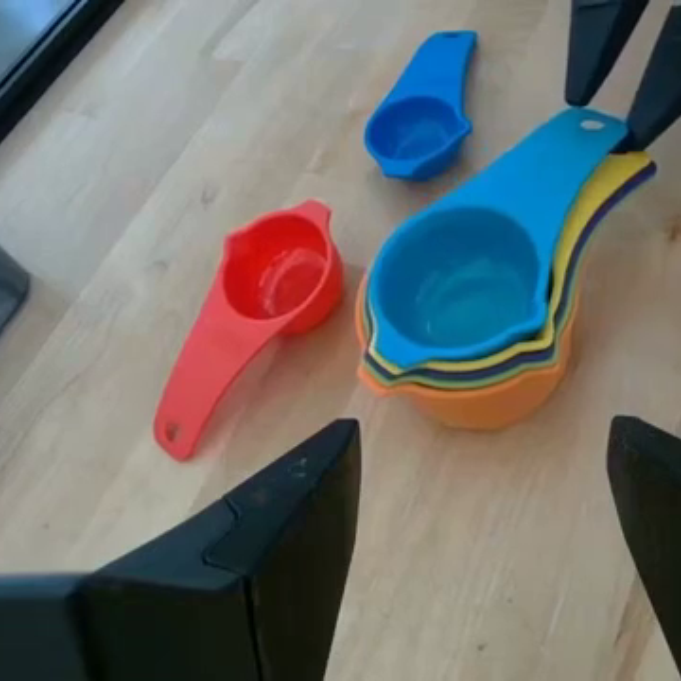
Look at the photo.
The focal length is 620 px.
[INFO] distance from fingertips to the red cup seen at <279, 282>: 23.3 cm
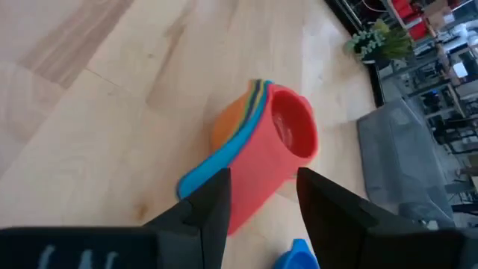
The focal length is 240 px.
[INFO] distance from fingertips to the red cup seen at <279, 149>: 5.5 cm
